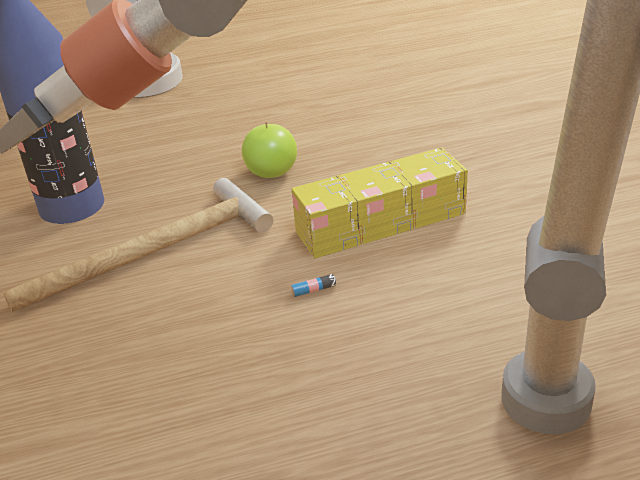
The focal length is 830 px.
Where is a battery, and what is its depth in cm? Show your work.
Position in the image: (313, 285)
Edges: (292, 291), (335, 279)
Size in pixels = sqrt((335 - 292)^2 + (291 - 279)^2) = 45 px
True size: about 5.0 cm
Depth = focal length * true size / size in pixels = 830 * 5.0 / 45 = 92.2 cm
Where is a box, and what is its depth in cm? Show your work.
Position in the image: (379, 201)
Edges: (295, 225), (466, 179)
Size in pixels = sqrt((466 - 295)^2 + (225 - 179)^2) = 177 px
True size: about 21.7 cm
Depth = focal length * true size / size in pixels = 830 * 21.7 / 177 = 101.8 cm
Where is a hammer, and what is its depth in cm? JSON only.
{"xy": [144, 245], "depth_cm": 100.4}
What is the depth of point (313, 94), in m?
1.350
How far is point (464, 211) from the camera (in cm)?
104.5
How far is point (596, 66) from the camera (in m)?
0.564
